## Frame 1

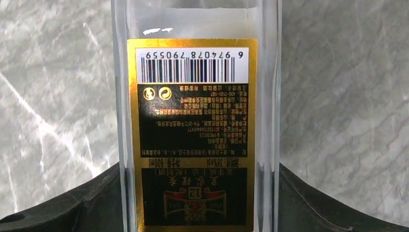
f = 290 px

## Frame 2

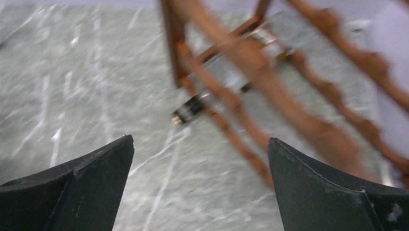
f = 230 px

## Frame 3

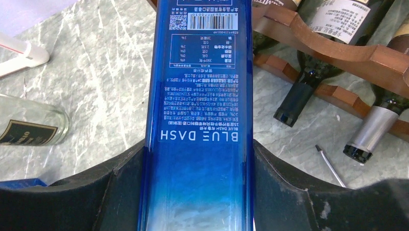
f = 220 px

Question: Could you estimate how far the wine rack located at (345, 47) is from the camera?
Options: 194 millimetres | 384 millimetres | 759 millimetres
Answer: 194 millimetres

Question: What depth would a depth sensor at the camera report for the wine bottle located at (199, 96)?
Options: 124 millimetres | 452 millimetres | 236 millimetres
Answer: 124 millimetres

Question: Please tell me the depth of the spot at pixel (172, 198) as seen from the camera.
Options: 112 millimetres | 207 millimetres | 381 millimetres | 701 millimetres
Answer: 112 millimetres

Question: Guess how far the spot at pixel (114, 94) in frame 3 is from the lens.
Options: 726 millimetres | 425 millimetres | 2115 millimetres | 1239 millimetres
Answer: 425 millimetres

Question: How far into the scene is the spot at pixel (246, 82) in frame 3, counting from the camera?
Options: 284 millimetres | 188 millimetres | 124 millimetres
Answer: 124 millimetres

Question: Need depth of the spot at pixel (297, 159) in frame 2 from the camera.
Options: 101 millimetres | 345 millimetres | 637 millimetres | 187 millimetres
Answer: 101 millimetres

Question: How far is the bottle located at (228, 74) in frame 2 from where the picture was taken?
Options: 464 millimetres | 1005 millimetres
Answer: 464 millimetres

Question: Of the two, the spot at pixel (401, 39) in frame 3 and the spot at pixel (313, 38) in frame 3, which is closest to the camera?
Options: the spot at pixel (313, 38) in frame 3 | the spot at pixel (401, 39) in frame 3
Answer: the spot at pixel (313, 38) in frame 3

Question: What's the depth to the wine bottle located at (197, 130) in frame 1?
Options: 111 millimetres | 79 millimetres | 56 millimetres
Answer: 111 millimetres

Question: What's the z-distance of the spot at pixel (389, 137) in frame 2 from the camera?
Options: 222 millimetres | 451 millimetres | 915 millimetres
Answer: 451 millimetres

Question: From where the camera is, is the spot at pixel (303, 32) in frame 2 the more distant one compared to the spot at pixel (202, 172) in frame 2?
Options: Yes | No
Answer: Yes

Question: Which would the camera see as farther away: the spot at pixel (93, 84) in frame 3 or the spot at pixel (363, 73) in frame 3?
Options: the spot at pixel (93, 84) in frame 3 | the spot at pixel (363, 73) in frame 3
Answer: the spot at pixel (93, 84) in frame 3

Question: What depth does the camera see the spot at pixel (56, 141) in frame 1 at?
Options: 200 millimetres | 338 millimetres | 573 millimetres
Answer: 200 millimetres

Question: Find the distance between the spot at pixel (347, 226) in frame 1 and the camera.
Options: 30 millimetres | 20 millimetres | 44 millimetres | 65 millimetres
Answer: 65 millimetres

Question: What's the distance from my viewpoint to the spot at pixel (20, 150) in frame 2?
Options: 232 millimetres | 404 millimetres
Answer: 404 millimetres

